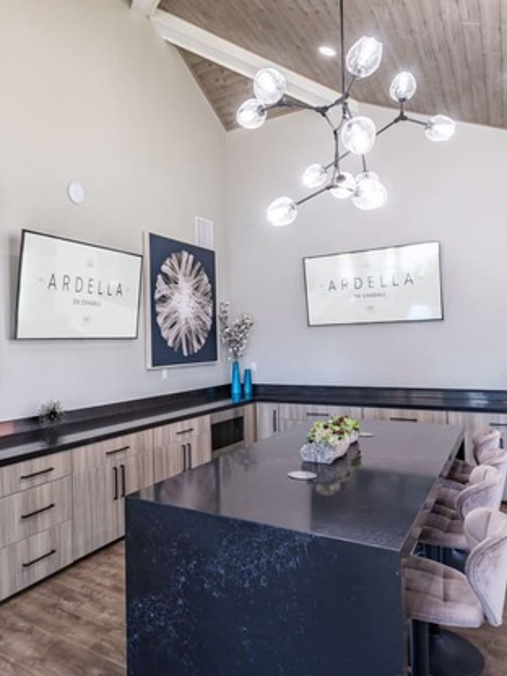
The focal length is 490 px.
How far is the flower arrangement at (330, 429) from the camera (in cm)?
254.7
